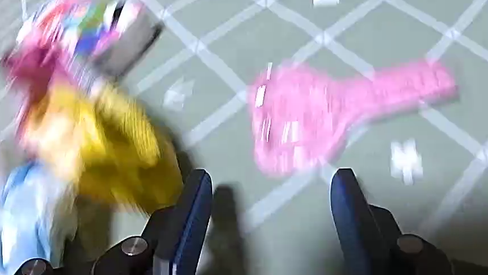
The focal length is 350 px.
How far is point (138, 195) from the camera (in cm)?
12.2
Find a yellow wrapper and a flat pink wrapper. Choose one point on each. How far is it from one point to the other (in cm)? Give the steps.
Yellow wrapper: at (103, 141), depth ~ 11.5 cm
Flat pink wrapper: at (330, 107), depth ~ 15.0 cm
Offset in the image plane ~ 8.7 cm
Depth offset = 15.0 - 11.5 = 3.5 cm
Total distance = sqrt(offset in the image plane**2 + depth offset**2) = sqrt(8.7**2 + 3.5**2) = 9.4 cm
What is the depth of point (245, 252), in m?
0.117
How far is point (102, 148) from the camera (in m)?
0.113
